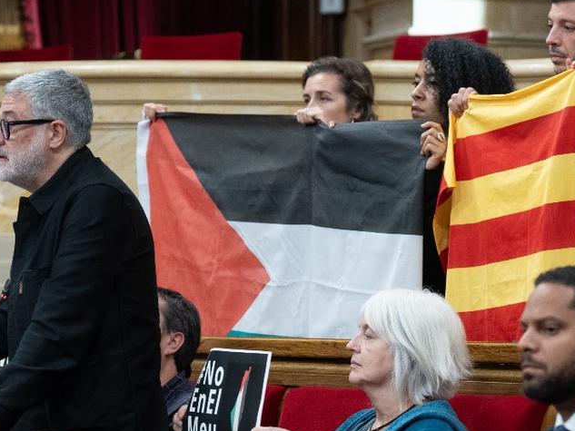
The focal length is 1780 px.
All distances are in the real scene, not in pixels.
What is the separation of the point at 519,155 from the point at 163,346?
1048 millimetres

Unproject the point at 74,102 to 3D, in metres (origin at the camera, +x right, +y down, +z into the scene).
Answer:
(-0.48, -0.26, 4.00)

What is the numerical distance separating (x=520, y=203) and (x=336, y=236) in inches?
39.3

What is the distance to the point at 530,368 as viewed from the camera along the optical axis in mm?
3187

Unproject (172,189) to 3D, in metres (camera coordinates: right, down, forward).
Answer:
(-0.38, -0.09, 5.83)

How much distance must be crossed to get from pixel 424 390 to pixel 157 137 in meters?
2.31

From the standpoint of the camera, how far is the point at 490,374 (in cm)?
408

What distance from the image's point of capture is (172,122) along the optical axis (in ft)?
19.3

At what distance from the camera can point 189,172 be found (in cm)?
580

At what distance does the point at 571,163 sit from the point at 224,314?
1.58 metres

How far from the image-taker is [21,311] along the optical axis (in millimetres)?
3921

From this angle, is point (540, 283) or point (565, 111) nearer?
point (540, 283)

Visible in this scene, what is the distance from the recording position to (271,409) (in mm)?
4486

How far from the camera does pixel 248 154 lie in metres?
5.73

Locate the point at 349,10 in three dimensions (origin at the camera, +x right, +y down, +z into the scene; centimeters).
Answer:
(36, -120, 1040)

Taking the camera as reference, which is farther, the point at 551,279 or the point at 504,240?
the point at 504,240

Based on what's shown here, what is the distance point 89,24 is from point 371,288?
7.18m

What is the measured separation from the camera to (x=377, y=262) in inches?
207

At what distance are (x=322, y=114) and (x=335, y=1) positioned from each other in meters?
5.00

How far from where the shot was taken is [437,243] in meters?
5.12

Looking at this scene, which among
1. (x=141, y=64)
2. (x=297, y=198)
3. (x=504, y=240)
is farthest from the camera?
(x=141, y=64)

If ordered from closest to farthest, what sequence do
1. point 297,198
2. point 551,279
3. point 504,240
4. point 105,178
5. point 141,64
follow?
point 551,279, point 105,178, point 504,240, point 297,198, point 141,64

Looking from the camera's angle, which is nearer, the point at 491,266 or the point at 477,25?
the point at 491,266
